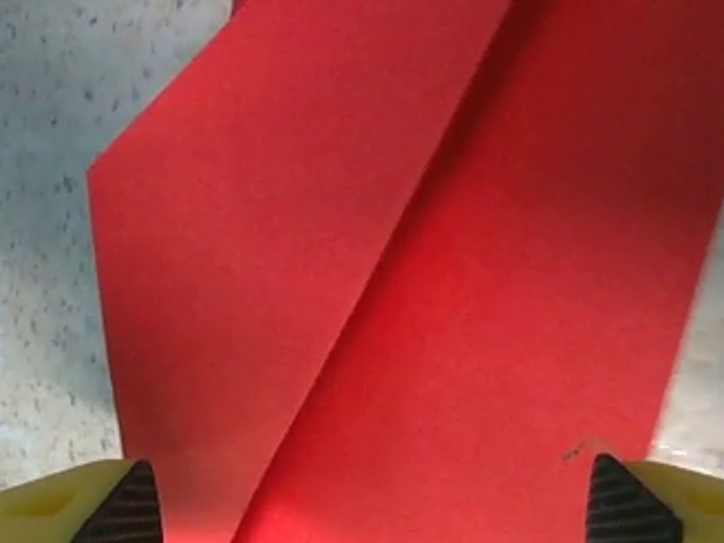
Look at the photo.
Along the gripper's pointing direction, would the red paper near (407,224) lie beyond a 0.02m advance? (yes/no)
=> yes
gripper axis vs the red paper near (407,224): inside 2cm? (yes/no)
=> yes
